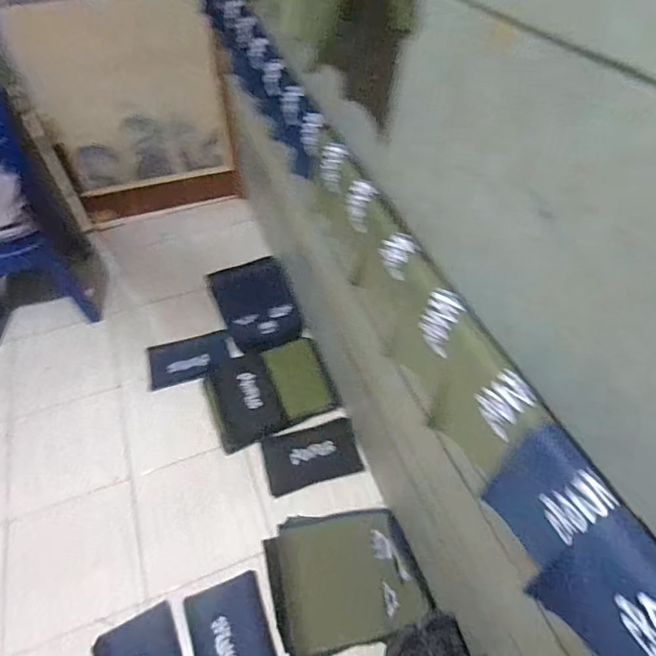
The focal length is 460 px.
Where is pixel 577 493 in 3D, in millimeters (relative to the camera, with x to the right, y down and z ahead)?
(235, 156, 434)

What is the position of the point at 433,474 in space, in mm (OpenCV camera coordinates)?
(253, 351, 1105)

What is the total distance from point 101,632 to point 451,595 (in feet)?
3.338

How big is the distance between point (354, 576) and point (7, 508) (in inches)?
47.09

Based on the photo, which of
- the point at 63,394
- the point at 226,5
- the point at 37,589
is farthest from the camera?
the point at 63,394

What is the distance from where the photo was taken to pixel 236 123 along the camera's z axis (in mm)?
2348

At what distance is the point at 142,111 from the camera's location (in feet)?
7.290

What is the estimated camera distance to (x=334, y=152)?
2.672 ft

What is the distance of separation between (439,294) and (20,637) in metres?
1.609

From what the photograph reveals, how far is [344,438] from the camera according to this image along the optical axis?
1686 mm

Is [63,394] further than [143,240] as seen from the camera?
No

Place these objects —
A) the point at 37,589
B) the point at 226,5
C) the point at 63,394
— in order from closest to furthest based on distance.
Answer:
the point at 226,5 < the point at 37,589 < the point at 63,394

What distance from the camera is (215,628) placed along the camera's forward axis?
4.369 feet

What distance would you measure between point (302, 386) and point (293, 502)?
16.61 inches

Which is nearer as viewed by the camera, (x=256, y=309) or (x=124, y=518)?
(x=124, y=518)

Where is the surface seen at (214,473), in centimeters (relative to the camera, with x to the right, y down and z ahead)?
(-39.9, 51.3, 162.2)

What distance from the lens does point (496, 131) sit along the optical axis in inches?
20.63

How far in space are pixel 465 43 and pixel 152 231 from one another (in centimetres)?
217.2

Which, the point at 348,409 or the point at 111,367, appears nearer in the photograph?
the point at 348,409

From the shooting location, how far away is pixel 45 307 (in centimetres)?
204.7

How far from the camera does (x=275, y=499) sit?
1579 millimetres

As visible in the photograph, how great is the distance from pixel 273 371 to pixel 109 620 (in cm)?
93.6

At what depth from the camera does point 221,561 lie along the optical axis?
4.807 feet
